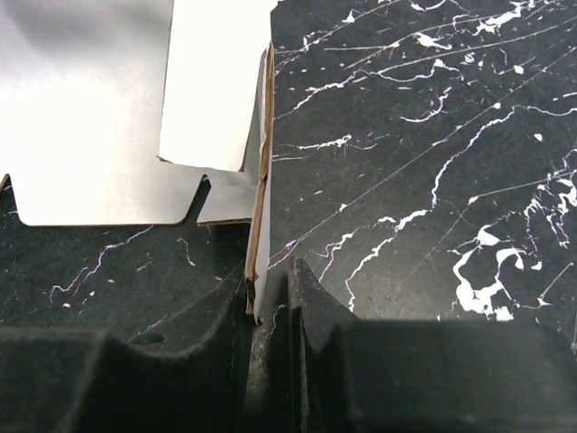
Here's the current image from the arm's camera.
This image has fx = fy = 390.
| the spot at <54, 90> camera range | 17.4 centimeters |
| the spot at <563, 91> z-depth | 22.1 centimeters |
| the spot at <223, 324> camera distance | 8.6 centimeters |
| the spot at <367, 170> depth (from camera) | 18.1 centimeters |
| distance camera to the spot at <34, 284> | 14.3 centimeters |
